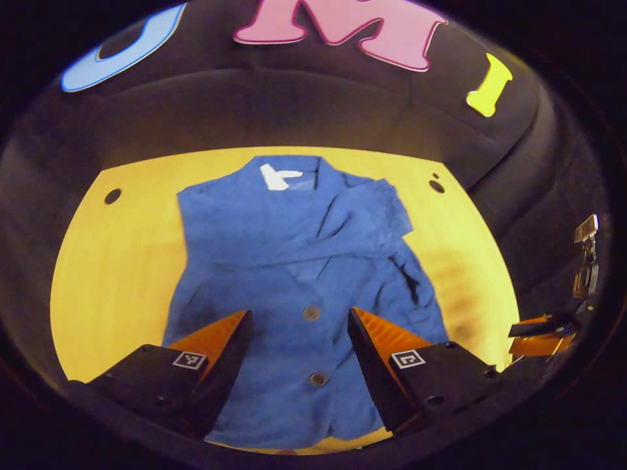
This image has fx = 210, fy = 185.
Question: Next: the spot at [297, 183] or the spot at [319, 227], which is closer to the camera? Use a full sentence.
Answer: In this photo, of the spot at [297, 183] and the spot at [319, 227], the one closer to the camera is the spot at [319, 227].

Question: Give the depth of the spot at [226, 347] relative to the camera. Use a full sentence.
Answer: The camera's distance to the spot at [226, 347] comes out to 8.7 centimetres.

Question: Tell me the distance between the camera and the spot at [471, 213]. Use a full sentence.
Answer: The camera's distance to the spot at [471, 213] comes out to 47.0 centimetres.

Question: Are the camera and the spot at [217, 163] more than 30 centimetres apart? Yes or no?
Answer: Yes.

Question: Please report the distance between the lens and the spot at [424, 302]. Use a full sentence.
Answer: The depth at the spot at [424, 302] is 29.5 centimetres.

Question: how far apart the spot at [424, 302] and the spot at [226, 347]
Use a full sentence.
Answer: The real-world distance between the spot at [424, 302] and the spot at [226, 347] is approximately 31.6 centimetres.

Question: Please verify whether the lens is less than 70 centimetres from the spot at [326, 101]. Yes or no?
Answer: Yes.

